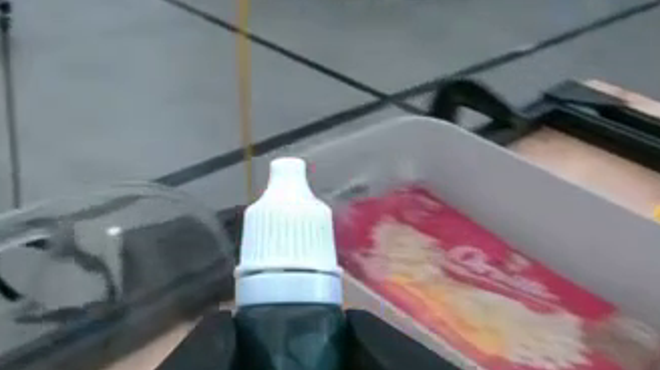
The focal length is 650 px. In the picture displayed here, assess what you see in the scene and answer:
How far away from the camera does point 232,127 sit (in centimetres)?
228.9

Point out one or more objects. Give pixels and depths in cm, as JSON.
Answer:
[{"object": "white cap", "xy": [288, 238], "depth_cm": 10.1}]

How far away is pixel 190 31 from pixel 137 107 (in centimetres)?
86.2

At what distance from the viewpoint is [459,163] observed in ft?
1.272

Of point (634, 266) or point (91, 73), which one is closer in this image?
point (634, 266)

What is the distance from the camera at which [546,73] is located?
3.220 metres

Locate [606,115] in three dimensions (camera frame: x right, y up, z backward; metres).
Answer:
(0.247, 0.062, -0.645)

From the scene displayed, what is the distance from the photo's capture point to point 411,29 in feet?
11.495

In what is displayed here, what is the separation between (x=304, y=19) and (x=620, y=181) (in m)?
2.989

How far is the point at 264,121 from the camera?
7.736ft

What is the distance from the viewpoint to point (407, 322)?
0.273m

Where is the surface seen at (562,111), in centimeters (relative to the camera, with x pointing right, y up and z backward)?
(20.2, 6.4, -62.2)

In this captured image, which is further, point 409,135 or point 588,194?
point 409,135

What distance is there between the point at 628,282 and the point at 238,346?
29.3cm

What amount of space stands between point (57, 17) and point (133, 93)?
88.7 centimetres

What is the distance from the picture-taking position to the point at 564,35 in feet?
12.428

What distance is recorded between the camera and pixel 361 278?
31.3 centimetres

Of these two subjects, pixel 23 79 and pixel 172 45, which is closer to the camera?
pixel 23 79
